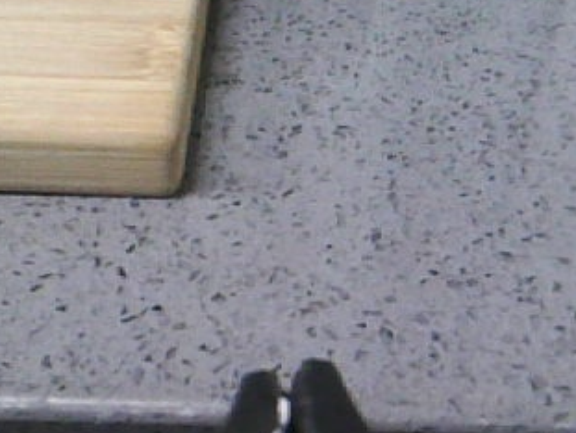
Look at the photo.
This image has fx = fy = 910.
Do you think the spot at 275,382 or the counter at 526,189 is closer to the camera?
the spot at 275,382
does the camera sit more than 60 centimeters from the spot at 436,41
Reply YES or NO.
NO
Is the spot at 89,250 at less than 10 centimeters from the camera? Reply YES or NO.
NO
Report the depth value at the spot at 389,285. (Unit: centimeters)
17.4 centimeters
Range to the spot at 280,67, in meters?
0.228 meters
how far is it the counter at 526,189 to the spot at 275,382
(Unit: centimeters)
10.3 centimeters
